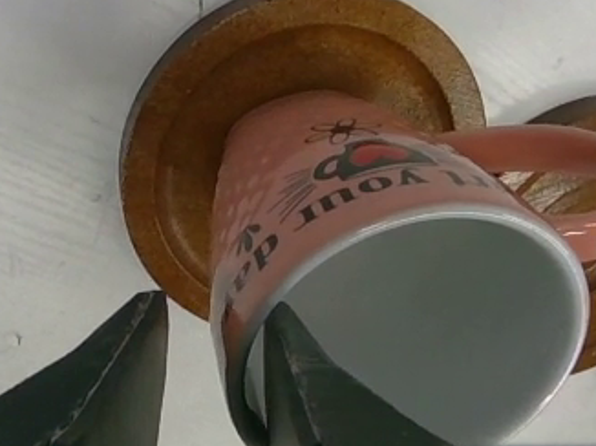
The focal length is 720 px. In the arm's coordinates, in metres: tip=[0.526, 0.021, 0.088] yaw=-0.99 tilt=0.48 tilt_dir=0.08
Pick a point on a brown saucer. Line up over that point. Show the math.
Brown saucer: pixel (286, 39)
Going straight down, the gripper lands at: (211, 312)
Gap right in the picture ≈ 0.032 m
Gap up in the picture ≈ 0.042 m
Picture right, in the arm's axes = (cos(yaw), sin(yaw)) = (cos(-0.99), sin(-0.99)) = (0.549, -0.836)
Picture up, in the arm's axes = (-sin(yaw), cos(yaw)) = (0.836, 0.549)
Move = gap right × picture right + gap up × picture up = 0.032 × (0.549, -0.836) + 0.042 × (0.836, 0.549) = (0.053, -0.004) m
New position = tip + move = (0.526, 0.021) + (0.053, -0.004) = (0.579, 0.017) m
Length of the move = √(0.053² + (-0.004)²) = 0.053 m
Lined up before moving (within 0.02 m)? 0.053 ≥ 0.02, so no
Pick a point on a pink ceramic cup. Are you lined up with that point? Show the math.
Pink ceramic cup: pixel (432, 284)
Going straight down, the gripper lands at: (211, 312)
Gap right in the picture ≈ 0.049 m
Gap up in the picture ≈ 0.001 m
Picture right, in the arm's axes = (cos(yaw), sin(yaw)) = (cos(-0.99), sin(-0.99)) = (0.549, -0.836)
Picture up, in the arm's axes = (-sin(yaw), cos(yaw)) = (0.836, 0.549)
Move = gap right × picture right + gap up × picture up = 0.049 × (0.549, -0.836) + 0.001 × (0.836, 0.549) = (0.028, -0.040) m
New position = tip + move = (0.526, 0.021) + (0.028, -0.040) = (0.554, -0.019) m
Length of the move = √(0.028² + (-0.040)²) = 0.049 m
Lined up (within 0.02 m)? 0.049 ≥ 0.02, so no
